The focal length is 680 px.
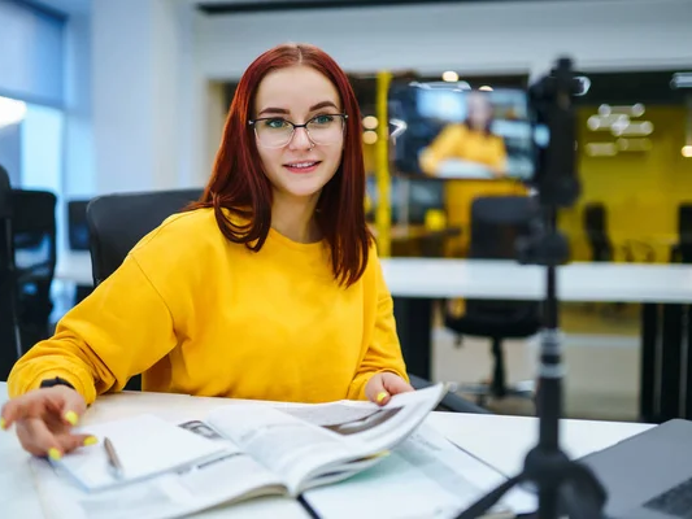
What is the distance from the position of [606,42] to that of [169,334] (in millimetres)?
4976

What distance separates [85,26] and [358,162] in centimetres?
521

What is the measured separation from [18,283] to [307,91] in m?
1.09

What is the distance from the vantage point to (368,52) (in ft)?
18.0

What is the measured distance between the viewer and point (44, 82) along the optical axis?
5.41m

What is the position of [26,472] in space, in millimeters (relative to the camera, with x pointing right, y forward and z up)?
(-384, 809, -257)

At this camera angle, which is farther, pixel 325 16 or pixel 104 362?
pixel 325 16

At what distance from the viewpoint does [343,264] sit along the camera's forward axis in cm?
126

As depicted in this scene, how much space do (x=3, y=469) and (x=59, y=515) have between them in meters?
0.18

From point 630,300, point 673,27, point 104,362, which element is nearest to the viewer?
point 104,362

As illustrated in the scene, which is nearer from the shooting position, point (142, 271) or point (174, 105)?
point (142, 271)

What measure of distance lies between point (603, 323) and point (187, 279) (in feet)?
17.0

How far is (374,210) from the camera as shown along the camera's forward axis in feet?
19.3

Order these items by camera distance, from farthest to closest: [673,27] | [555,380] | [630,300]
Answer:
[673,27]
[630,300]
[555,380]

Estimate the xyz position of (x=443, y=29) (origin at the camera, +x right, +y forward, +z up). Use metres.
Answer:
(0.77, 5.38, 1.83)

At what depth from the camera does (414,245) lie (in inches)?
237

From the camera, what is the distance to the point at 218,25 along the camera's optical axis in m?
5.70

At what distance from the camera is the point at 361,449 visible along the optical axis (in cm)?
78

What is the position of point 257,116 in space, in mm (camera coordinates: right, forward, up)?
(-154, 1176, 250)

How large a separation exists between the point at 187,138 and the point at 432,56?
84.2 inches

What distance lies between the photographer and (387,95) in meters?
5.70

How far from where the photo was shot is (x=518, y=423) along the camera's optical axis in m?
1.01
